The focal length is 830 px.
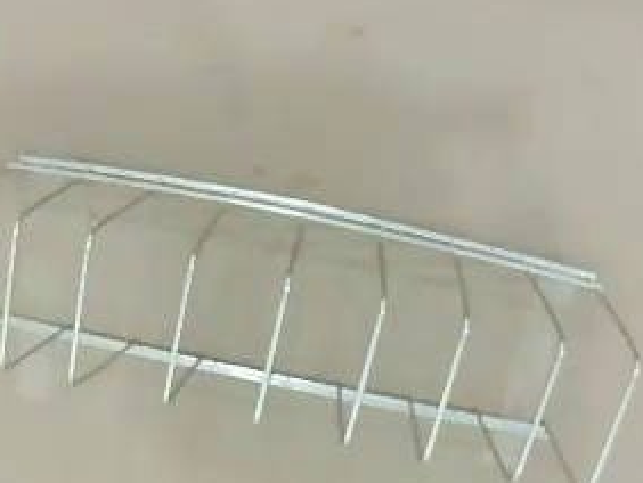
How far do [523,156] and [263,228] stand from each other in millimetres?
133

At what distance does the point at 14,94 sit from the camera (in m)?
0.409

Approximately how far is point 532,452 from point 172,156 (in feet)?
0.792

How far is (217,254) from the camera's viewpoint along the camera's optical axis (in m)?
0.418

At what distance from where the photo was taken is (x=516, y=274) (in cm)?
40.6

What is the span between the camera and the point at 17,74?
0.406 m

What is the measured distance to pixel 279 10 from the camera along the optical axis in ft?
1.299

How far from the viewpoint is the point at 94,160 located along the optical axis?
41.3cm

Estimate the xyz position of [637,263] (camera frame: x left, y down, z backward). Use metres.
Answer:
(-0.159, 0.008, -0.398)

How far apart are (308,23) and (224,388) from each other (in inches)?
7.56

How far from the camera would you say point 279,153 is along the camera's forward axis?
0.407 m

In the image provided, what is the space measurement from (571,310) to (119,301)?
0.763 feet

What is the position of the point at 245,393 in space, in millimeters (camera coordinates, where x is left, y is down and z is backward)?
(40, 79, -428)

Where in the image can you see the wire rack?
(279,329)

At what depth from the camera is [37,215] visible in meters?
0.419
